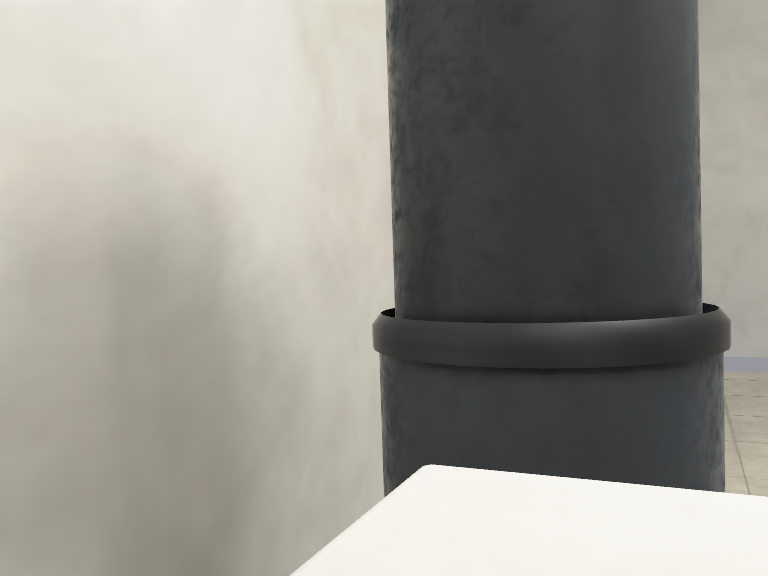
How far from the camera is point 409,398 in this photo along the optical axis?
41.80 inches

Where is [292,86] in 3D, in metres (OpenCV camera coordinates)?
(-0.253, -0.556, 1.886)

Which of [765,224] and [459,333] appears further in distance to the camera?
[765,224]

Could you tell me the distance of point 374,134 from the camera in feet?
7.817

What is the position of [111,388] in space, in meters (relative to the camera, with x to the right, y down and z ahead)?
(-0.510, 0.188, 1.278)

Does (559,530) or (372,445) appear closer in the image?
(559,530)

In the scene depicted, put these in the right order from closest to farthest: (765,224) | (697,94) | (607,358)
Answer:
(607,358)
(697,94)
(765,224)

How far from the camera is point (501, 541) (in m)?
0.414

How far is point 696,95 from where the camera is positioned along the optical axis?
3.452 ft

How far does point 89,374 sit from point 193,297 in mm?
317

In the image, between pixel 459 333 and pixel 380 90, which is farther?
pixel 380 90

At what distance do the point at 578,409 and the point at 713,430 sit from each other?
247 mm

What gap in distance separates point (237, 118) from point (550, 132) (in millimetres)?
936

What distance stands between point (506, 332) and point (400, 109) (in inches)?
16.18

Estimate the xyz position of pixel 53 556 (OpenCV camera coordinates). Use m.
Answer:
(-0.560, 0.455, 1.157)

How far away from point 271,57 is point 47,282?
915 millimetres

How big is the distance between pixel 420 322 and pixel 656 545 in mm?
650

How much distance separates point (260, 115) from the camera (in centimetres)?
174.2

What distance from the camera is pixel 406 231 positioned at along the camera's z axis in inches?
43.49

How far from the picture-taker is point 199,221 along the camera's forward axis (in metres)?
1.517

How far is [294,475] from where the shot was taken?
186.8cm

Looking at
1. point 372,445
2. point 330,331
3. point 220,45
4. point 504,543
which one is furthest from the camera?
point 372,445

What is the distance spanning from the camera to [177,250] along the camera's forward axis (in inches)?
57.08
